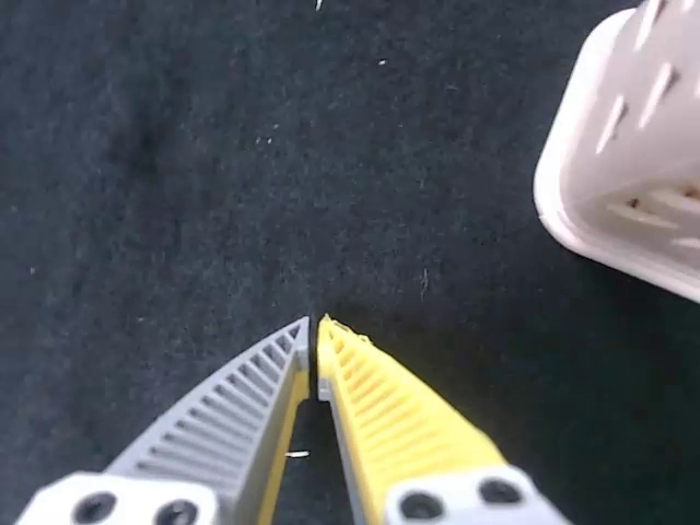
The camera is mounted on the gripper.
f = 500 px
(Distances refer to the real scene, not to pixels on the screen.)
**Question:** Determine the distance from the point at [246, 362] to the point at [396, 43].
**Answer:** Approximately 10 centimetres

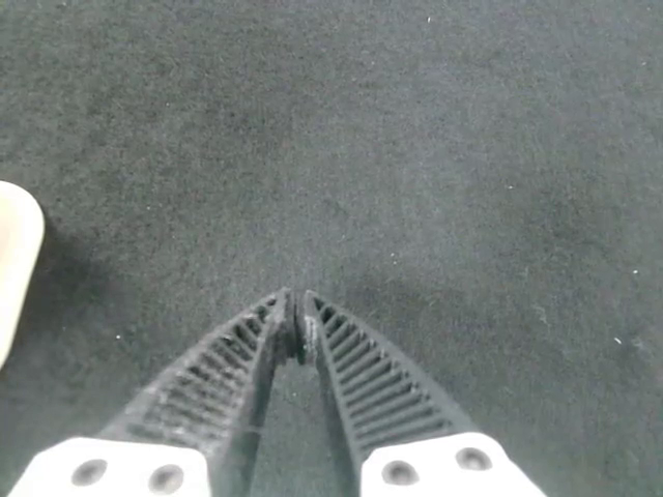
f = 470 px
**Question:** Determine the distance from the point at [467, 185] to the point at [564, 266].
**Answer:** Approximately 5 centimetres

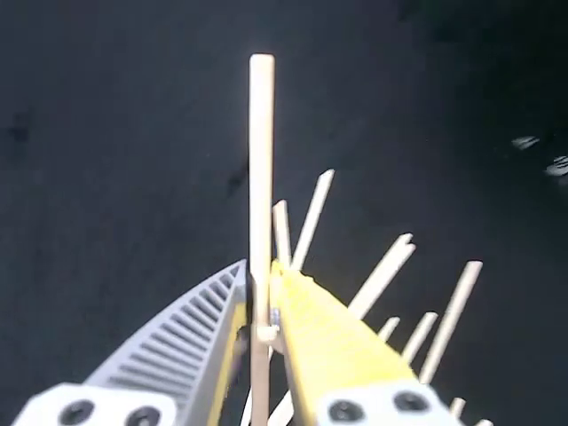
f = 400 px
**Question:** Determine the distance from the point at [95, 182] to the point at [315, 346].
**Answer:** Approximately 23 centimetres

